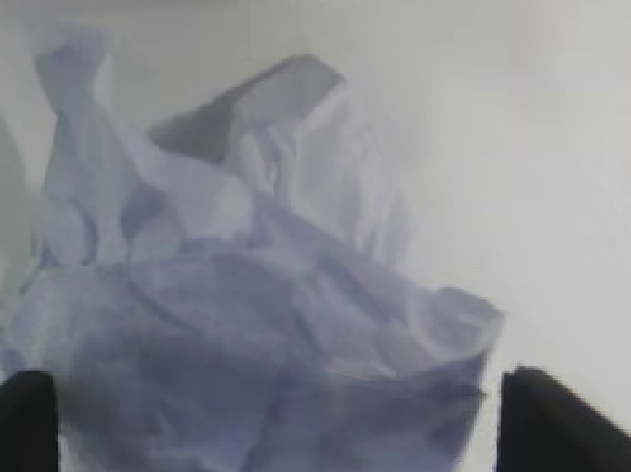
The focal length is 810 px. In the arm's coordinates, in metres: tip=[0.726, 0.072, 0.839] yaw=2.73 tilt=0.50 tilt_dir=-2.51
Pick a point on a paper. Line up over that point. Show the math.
Paper: pixel (270, 396)
Going straight down, the gripper lands at: (279, 425)
Error right in the image ≈ -0.004 m
Error up in the image ≈ 0.006 m
Image right, in the arm's axes = (cos(yaw), sin(yaw)) = (cos(2.73), sin(2.73)) = (-0.916, 0.400)
Image up, in the arm's axes = (-sin(yaw), cos(yaw)) = (-0.400, -0.916)
Move = error right × image right + error up × image up = -0.004 × (-0.916, 0.400) + 0.006 × (-0.400, -0.916) = (0.001, -0.007) m
New position = tip + move = (0.726, 0.072) + (0.001, -0.007) = (0.727, 0.065) m
Distance to move = √(0.001² + (-0.007)²) = 0.007 m
Lined up before moving (within 0.02 m)? 0.007 < 0.02, so yes
